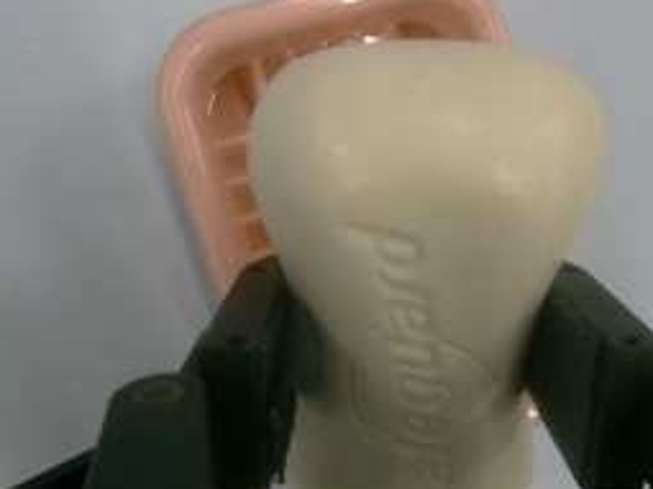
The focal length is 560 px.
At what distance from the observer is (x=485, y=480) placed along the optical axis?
9.1 centimetres

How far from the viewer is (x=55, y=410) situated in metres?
0.16

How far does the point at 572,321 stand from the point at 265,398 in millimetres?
45

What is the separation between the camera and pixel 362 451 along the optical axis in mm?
91

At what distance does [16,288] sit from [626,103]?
0.19 metres

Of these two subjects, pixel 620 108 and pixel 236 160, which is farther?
pixel 620 108

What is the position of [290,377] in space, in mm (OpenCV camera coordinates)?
(-5, 21, 88)

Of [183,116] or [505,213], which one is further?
[183,116]

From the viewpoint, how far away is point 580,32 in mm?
169

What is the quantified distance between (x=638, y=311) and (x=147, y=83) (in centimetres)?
17.3

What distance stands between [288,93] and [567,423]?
0.06 meters

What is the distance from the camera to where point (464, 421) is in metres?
0.09

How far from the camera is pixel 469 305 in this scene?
80 mm

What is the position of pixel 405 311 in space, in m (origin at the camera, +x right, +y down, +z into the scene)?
(0.012, 0.010, 0.081)

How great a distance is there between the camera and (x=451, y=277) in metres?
0.08

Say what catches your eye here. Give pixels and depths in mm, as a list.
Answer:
- pink slatted soap dish [231, 93]: 143 mm

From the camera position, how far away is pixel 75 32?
0.489ft
